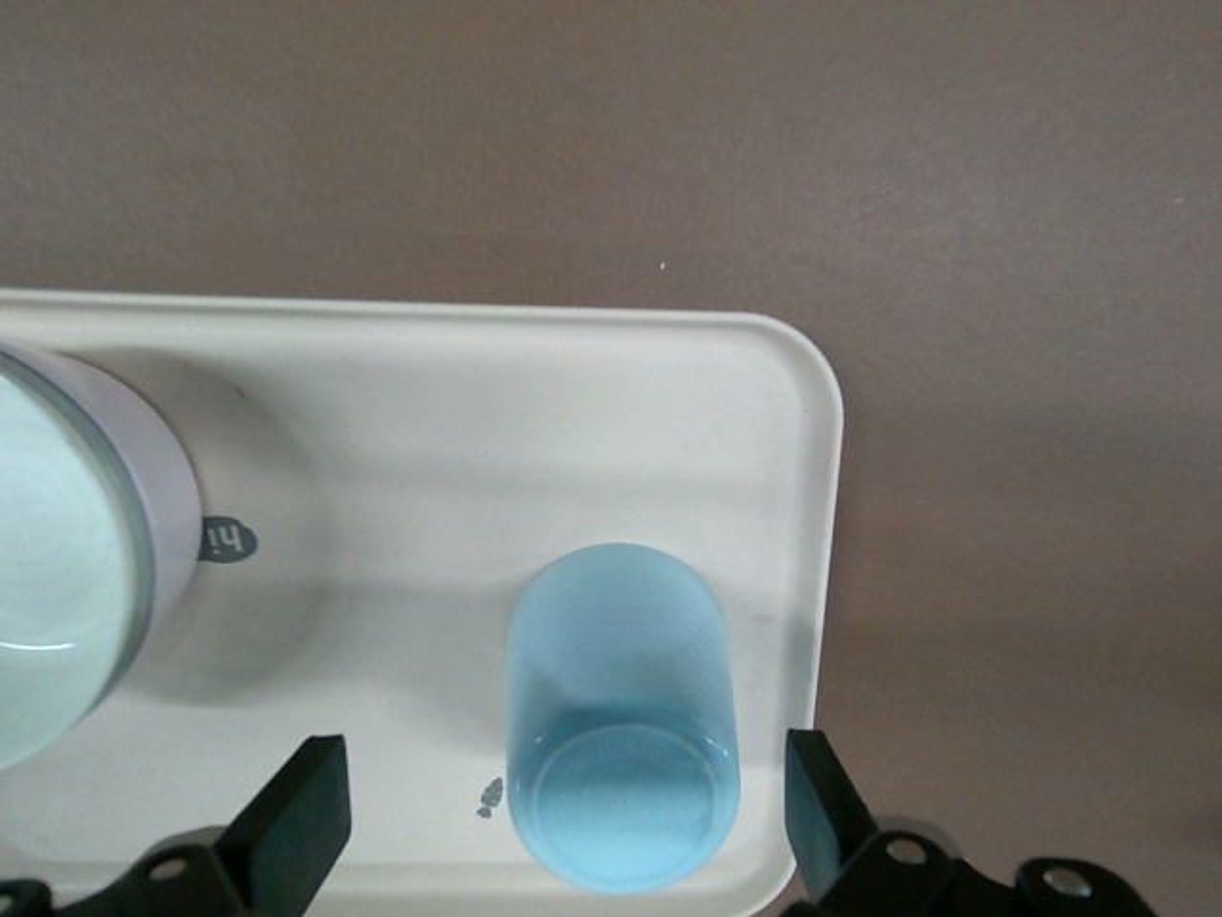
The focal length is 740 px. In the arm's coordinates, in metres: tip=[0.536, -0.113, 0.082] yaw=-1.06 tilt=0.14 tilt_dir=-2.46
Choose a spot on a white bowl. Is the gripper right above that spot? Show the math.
White bowl: at (100, 495)
Where the gripper would land: (570, 746)
Gap right in the image ≈ -0.114 m
Gap up in the image ≈ 0.052 m
Image right, in the arm's axes = (cos(yaw), sin(yaw)) = (cos(-1.06), sin(-1.06)) = (0.489, -0.872)
Image up, in the arm's axes = (-sin(yaw), cos(yaw)) = (0.872, 0.489)
Move = gap right * image right + gap up * image up = -0.114 * (0.489, -0.872) + 0.052 * (0.872, 0.489) = (-0.010, 0.125) m
New position = tip + move = (0.536, -0.113) + (-0.010, 0.125) = (0.526, 0.012) m
Distance to move = sqrt((-0.010)^2 + 0.125^2) = 0.125 m
Lined up (within 0.02 m)? 0.125 >= 0.02, so no
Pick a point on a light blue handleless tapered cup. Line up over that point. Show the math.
Light blue handleless tapered cup: at (621, 696)
Where the gripper would land: (570, 746)
Gap right in the image ≈ 0.012 m
Gap up in the image ≈ 0.007 m
Image right, in the arm's axes = (cos(yaw), sin(yaw)) = (cos(-1.06), sin(-1.06)) = (0.489, -0.872)
Image up, in the arm's axes = (-sin(yaw), cos(yaw)) = (0.872, 0.489)
Move = gap right * image right + gap up * image up = 0.012 * (0.489, -0.872) + 0.007 * (0.872, 0.489) = (0.012, -0.007) m
New position = tip + move = (0.536, -0.113) + (0.012, -0.007) = (0.548, -0.120) m
Distance to move = sqrt(0.012^2 + (-0.007)^2) = 0.014 m
Already lined up (within 0.02 m)? 0.014 < 0.02, so yes
